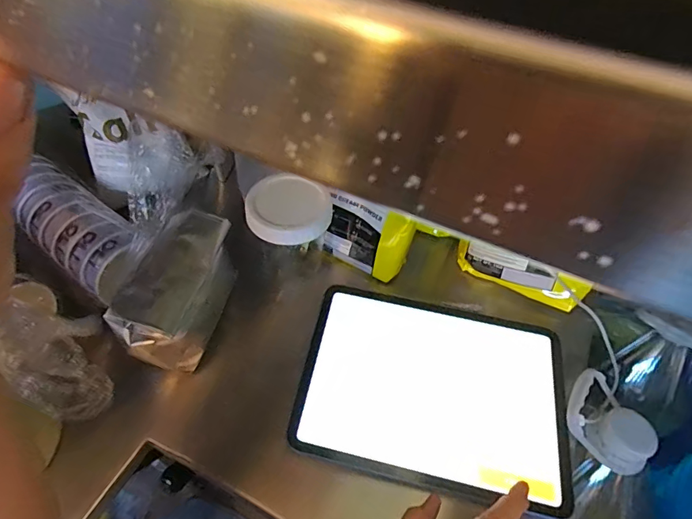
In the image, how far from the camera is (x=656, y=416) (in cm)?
55.4

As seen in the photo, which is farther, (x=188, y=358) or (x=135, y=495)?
(x=135, y=495)

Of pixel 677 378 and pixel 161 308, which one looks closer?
pixel 161 308

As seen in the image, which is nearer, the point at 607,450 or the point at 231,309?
the point at 607,450

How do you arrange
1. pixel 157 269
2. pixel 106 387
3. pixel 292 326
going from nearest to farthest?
pixel 106 387, pixel 157 269, pixel 292 326

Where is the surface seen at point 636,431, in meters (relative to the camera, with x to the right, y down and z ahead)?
(0.267, 0.159, 0.421)

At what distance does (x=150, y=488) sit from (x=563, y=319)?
629 mm

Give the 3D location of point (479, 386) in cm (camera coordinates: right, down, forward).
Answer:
(20.8, 20.0, 70.2)

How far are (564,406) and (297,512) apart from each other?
35.0 cm

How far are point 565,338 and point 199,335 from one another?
1.292ft

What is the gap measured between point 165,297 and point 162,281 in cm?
1.6

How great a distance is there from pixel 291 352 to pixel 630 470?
36.8cm

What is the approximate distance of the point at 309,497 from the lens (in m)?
0.561

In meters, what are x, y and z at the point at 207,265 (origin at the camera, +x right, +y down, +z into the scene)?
(-0.134, 0.006, 0.414)

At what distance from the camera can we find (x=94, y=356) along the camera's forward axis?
430 mm

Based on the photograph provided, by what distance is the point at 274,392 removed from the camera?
1.837ft

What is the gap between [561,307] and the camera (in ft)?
1.631

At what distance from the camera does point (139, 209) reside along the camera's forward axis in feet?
1.420

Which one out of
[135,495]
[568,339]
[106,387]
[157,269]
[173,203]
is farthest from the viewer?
[135,495]

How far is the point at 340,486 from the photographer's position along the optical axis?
0.572 meters

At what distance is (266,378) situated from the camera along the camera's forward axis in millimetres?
552

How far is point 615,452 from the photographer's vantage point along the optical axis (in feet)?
1.386

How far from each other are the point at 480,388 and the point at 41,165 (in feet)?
2.229
